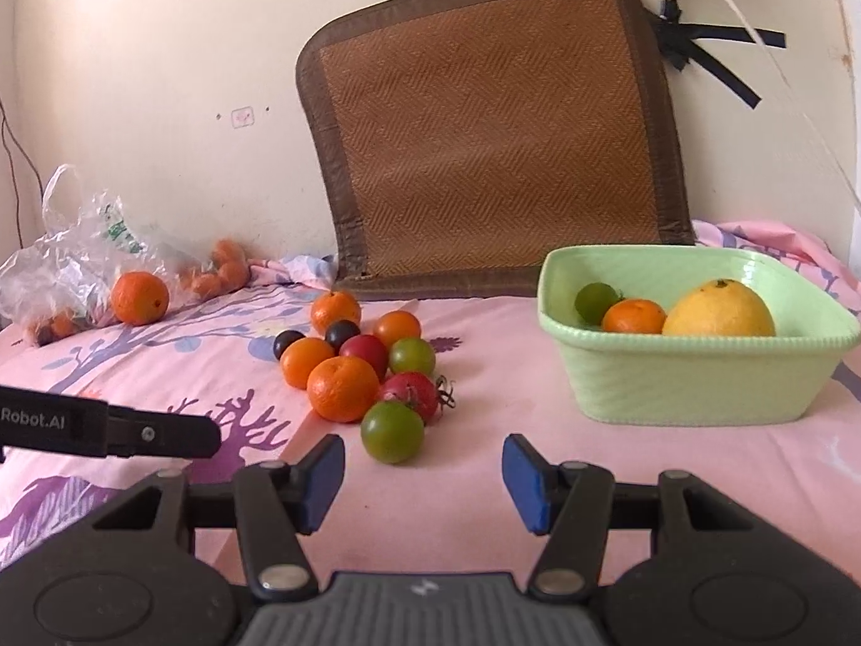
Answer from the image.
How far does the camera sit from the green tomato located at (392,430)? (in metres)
about 0.198 m
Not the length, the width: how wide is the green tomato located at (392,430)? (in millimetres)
about 28 mm
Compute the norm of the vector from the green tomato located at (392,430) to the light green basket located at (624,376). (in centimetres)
about 10.3 cm
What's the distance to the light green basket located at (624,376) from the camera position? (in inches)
about 7.3 in
